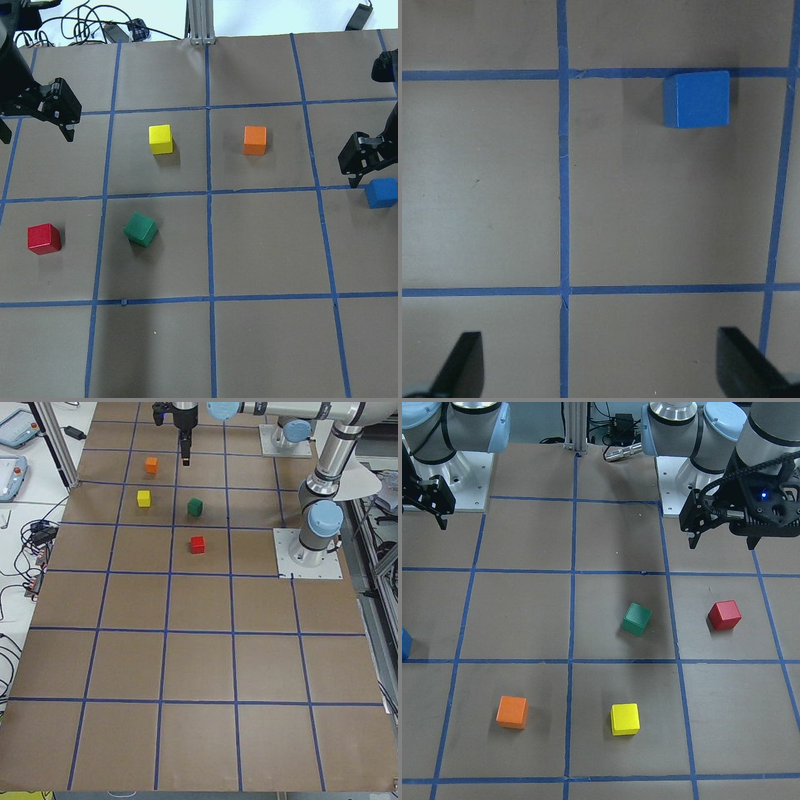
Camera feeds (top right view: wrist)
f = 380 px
Operator: What's the left-right, up-down, front-back correction to get the jaws on the blue block at pixel (696,98) (cm)? A rough figure will do. Digits only. Use signs: + is right and up and forward.
Robot: (11, 13, 21)
